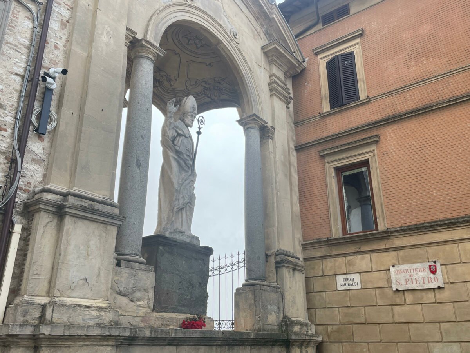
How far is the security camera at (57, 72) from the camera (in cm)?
600.4
